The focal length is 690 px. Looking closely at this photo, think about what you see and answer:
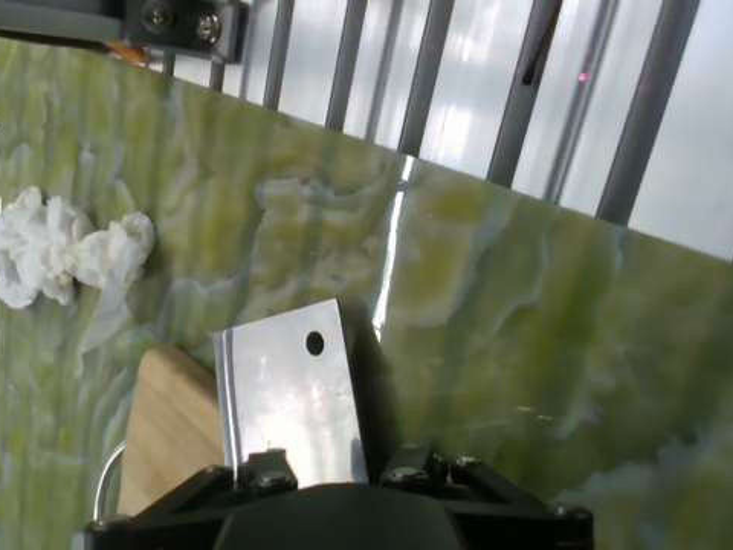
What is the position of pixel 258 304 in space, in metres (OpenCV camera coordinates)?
(-0.050, 0.014, 0.320)

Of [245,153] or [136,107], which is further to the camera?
[136,107]

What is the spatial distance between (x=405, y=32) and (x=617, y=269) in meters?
0.115

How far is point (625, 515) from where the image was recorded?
216 millimetres

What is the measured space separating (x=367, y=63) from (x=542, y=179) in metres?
0.087

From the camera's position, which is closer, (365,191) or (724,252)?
(724,252)

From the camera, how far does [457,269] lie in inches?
9.72

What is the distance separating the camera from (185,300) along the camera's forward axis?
0.358 meters

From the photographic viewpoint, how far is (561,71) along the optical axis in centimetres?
21.6

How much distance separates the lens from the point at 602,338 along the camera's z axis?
0.215 metres

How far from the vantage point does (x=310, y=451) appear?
0.281 meters

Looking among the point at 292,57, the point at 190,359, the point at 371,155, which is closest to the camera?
the point at 371,155

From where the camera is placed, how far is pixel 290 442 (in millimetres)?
287

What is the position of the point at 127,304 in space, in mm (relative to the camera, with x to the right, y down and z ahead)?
(-138, 17, 395)

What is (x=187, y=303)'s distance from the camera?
357mm

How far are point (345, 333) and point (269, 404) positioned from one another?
5.1 centimetres

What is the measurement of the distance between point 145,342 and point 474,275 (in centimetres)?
22.0

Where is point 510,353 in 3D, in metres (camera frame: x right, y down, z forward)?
(0.049, 0.027, 0.236)

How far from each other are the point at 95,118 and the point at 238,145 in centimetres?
13.0

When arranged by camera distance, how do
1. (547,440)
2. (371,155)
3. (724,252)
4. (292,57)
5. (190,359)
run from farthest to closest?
(190,359), (292,57), (371,155), (547,440), (724,252)

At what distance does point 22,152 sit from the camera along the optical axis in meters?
0.461

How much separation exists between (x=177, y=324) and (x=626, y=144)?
246 mm

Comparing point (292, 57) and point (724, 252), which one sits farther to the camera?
point (292, 57)
